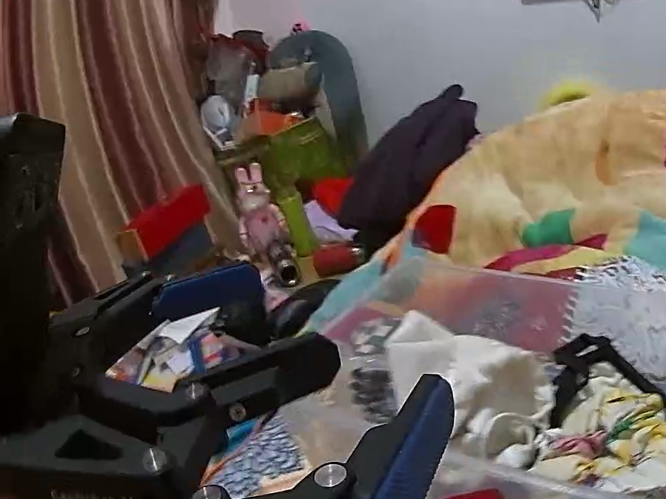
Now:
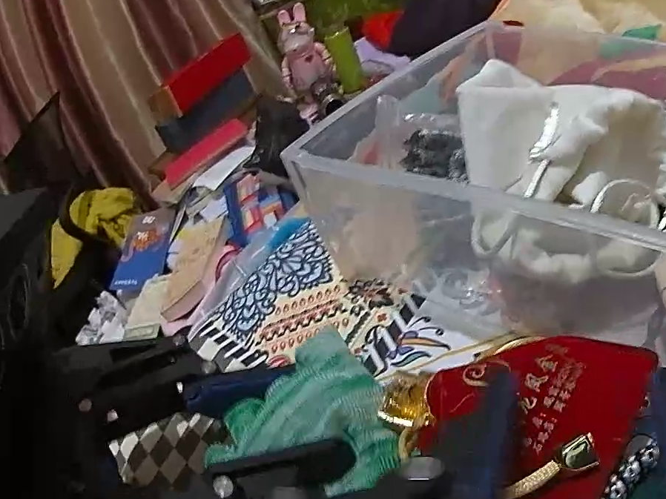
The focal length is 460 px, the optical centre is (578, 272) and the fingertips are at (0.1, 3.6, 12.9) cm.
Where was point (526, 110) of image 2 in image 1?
[435, 358]
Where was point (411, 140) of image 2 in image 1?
[355, 373]
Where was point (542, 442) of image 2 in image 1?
out of view
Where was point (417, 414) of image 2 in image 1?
out of view
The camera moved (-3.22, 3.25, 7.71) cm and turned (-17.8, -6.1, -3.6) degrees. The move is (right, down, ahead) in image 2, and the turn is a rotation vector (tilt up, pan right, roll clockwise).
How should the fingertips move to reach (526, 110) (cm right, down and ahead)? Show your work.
In image 1: (435, 358)
Lens distortion: too large to triangulate
Depth by eye ≈ 17.3 cm
Right of the camera ≈ -2.1 cm
Down from the camera ≈ -6.4 cm
Offset = (right, down, depth) − fingertips = (-2.1, -6.4, 17.3) − (0.1, 3.6, 12.9) = (-2.2, -10.0, 4.4) cm
Between the fingers? no
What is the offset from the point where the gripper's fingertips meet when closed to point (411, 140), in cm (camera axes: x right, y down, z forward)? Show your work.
In image 1: (355, 373)
Lens distortion: too large to triangulate
Depth by eye ≈ 19.9 cm
Right of the camera ≈ -7.8 cm
Down from the camera ≈ -6.2 cm
Offset = (right, down, depth) − fingertips = (-7.8, -6.2, 19.9) − (0.1, 3.6, 12.9) = (-7.9, -9.8, 7.0) cm
Between the fingers? no
